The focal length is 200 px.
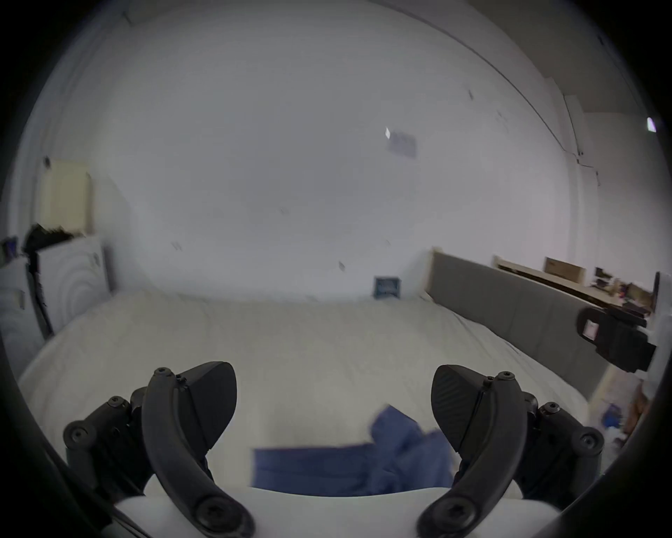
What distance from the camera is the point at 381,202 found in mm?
1118

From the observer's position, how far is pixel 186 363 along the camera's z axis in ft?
1.44

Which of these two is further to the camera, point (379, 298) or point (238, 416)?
point (379, 298)

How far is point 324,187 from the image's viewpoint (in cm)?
102.5

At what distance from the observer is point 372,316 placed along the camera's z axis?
93.3cm

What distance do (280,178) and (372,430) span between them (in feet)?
3.63

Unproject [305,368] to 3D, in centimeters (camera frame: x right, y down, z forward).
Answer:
(-9.1, 28.8, 53.6)

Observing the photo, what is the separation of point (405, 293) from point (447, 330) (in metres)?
0.53

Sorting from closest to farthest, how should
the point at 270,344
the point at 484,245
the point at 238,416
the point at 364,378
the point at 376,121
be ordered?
the point at 238,416
the point at 364,378
the point at 270,344
the point at 376,121
the point at 484,245

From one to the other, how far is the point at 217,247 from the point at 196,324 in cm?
46.4

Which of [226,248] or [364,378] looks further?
[226,248]

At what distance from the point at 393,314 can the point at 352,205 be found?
2.068ft

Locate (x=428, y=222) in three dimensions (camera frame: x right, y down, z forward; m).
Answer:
(0.615, -0.317, 1.218)

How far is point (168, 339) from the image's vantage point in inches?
20.36

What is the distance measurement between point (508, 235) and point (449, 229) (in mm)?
899

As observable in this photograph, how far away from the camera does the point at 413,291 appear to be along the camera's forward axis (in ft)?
4.28

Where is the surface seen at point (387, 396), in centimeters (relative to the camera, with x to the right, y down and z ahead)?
(13.4, 33.2, 44.7)

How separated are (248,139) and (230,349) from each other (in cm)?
101.4

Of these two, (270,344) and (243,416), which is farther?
(270,344)

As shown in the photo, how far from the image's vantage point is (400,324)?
2.815ft

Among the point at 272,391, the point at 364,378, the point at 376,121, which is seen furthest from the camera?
the point at 376,121

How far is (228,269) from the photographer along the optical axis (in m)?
1.00

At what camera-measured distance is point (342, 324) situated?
832 millimetres
